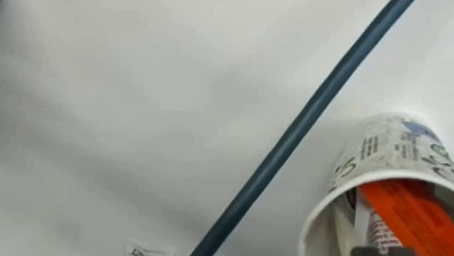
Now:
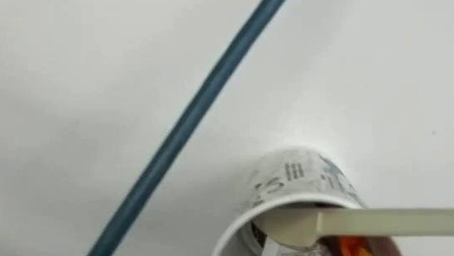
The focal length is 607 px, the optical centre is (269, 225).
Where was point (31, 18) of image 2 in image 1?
[143, 15]
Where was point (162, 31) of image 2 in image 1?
[263, 33]
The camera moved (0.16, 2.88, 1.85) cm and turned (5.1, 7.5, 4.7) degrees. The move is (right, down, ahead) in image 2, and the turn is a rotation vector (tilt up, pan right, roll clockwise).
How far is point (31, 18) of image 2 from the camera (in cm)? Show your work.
Same point in image 1: (143, 15)
Lens distortion: small
With the camera's turn undone = (143, 15) rotated by (-5.1, -7.5, -4.7) degrees = (47, 81)
Shift in y = 81 - 18 = 63 px
Pixels from centre = 81 - 225 = -144 px
Depth = (focal length * move down - pixels from centre * move ahead) / shift = (607 * 2.88 - (-144) * 1.85) / 63 = (1748.16 - (-266.4)) / 63 = 2014.56 / 63 = 32.0 cm
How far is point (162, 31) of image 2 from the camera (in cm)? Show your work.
Same point in image 1: (263, 33)
Lens distortion: small
With the camera's turn undone = (263, 33) rotated by (-5.1, -7.5, -4.7) degrees = (171, 93)
Shift in y = 93 - 31 = 62 px
Pixels from centre = 93 - 225 = -132 px
Depth = (focal length * move down - pixels from centre * move ahead) / shift = (607 * 2.88 - (-132) * 1.85) / 62 = (1748.16 - (-244.2)) / 62 = 1992.36 / 62 = 32.1 cm
